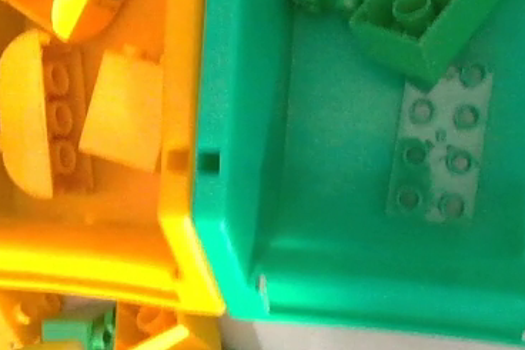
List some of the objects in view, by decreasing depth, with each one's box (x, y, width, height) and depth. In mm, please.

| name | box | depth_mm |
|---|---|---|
| orange toy brick | [80, 49, 84, 122] | 206 |
| green toy brick | [387, 61, 105, 163] | 205 |

